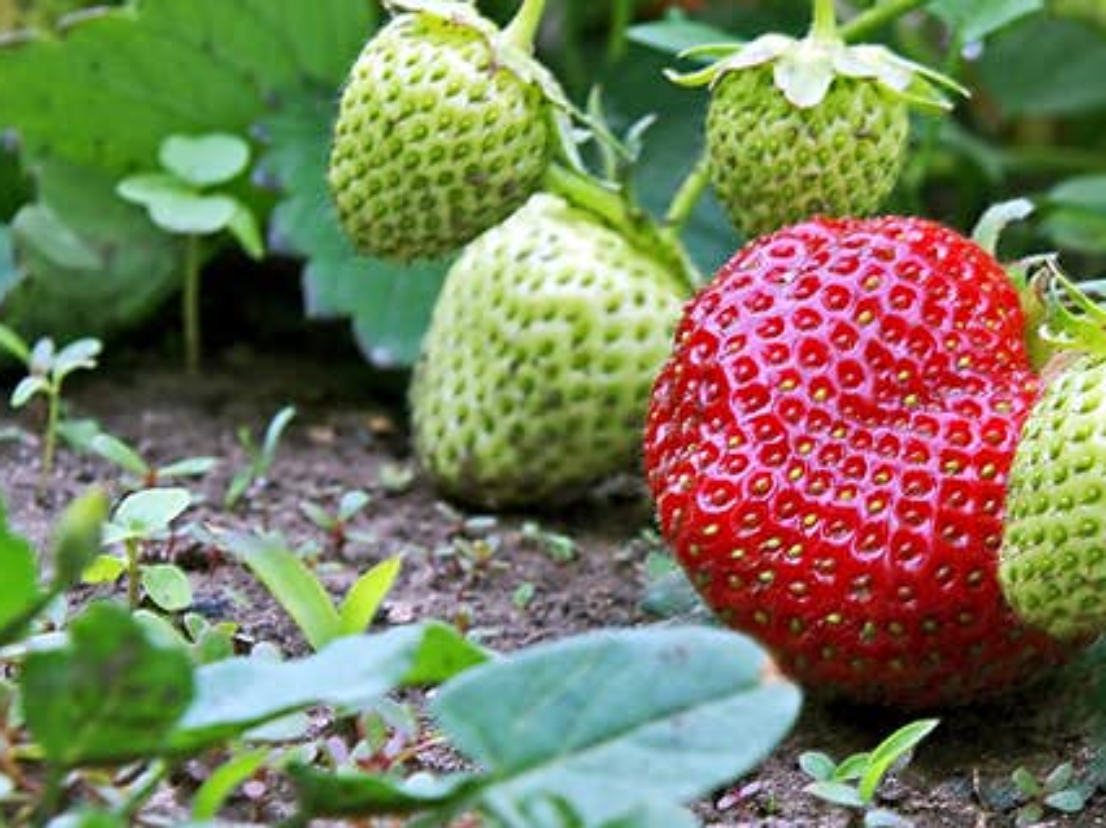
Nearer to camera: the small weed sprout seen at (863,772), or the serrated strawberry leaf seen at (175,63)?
The small weed sprout
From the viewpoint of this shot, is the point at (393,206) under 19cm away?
Nope
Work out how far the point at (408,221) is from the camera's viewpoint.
About 32.5cm
